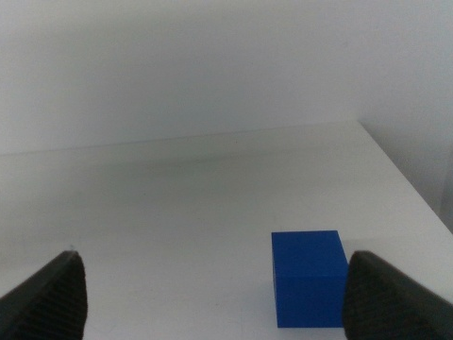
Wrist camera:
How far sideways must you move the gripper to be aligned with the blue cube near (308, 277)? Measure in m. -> right by 0.070 m
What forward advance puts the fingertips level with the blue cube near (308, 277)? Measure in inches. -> 5.7 in
